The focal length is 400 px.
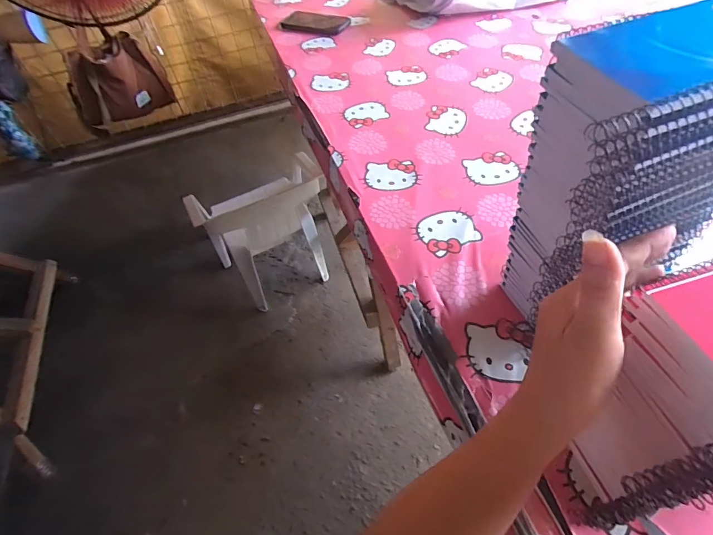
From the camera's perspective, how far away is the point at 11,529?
99.4cm

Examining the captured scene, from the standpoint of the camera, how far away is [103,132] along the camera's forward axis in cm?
124.6

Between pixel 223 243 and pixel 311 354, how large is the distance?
0.518 meters

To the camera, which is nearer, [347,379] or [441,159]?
[441,159]

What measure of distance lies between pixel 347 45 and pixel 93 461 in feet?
4.395

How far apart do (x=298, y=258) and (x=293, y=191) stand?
1.658 feet

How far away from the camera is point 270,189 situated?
4.727ft

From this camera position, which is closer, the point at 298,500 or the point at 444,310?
the point at 444,310

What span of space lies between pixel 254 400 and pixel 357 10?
1.166 meters

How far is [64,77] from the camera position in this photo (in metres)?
1.277

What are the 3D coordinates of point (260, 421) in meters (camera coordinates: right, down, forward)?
(-0.296, 0.475, 1.241)

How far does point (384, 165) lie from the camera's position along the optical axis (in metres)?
0.633

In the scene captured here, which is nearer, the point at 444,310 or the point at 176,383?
the point at 444,310

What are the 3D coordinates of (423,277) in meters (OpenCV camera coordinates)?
(0.082, 0.013, 0.492)

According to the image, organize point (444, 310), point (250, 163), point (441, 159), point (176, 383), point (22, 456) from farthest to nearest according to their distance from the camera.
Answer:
1. point (250, 163)
2. point (176, 383)
3. point (22, 456)
4. point (441, 159)
5. point (444, 310)

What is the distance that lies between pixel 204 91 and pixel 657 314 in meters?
1.674

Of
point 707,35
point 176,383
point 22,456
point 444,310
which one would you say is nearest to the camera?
point 707,35

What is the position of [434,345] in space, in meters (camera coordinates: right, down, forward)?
(0.085, 0.086, 0.439)

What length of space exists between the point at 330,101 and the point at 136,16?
919 millimetres

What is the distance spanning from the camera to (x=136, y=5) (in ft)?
4.010

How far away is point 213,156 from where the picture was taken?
158.7 centimetres

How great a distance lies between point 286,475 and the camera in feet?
3.808

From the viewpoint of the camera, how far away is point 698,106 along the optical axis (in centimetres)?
20.8
